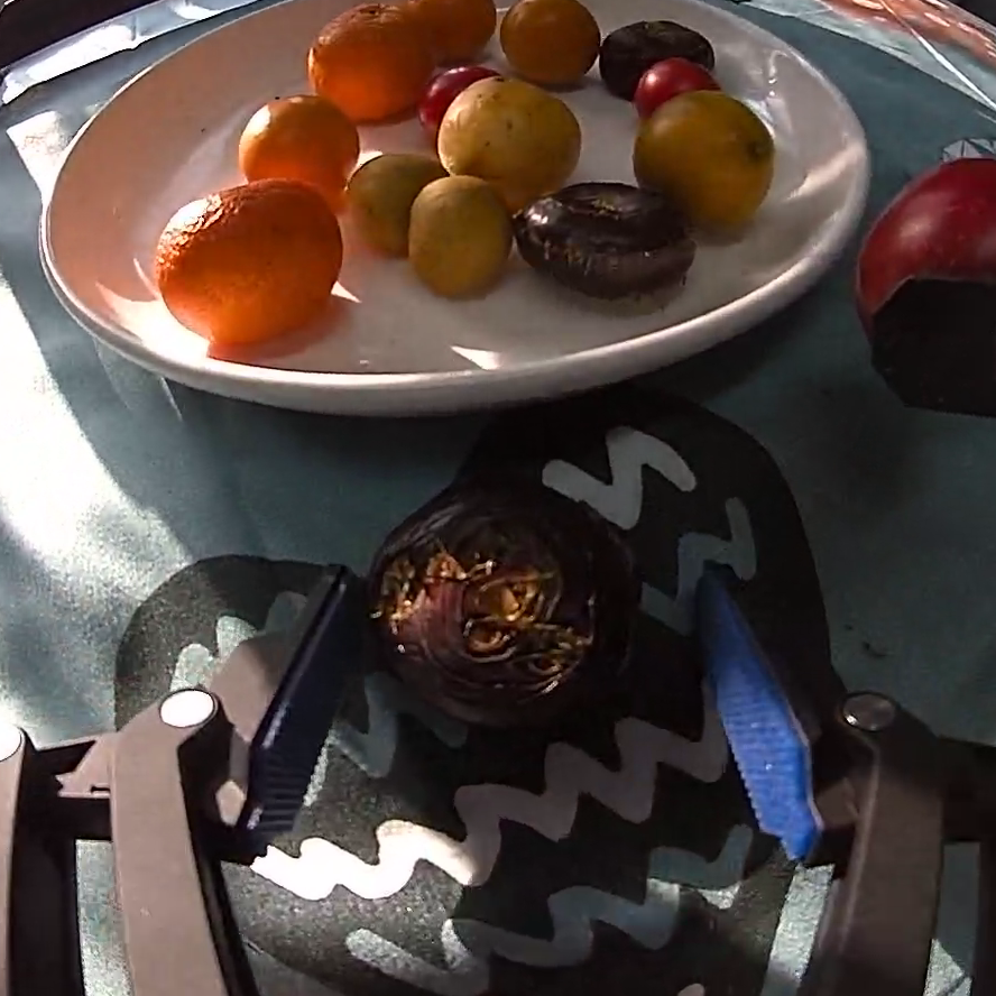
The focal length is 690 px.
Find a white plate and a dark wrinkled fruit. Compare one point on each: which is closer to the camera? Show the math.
White plate: at (392, 348), depth ≈ 15.9 cm
Dark wrinkled fruit: at (504, 596), depth ≈ 10.3 cm
Comparison: 10.3 < 15.9
Closer to the camera: dark wrinkled fruit
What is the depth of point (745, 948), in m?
0.084
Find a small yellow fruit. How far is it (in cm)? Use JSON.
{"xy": [703, 150], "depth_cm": 15.9}
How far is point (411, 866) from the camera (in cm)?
9.7
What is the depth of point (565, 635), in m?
0.103
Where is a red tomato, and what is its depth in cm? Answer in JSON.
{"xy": [977, 215], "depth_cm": 7.9}
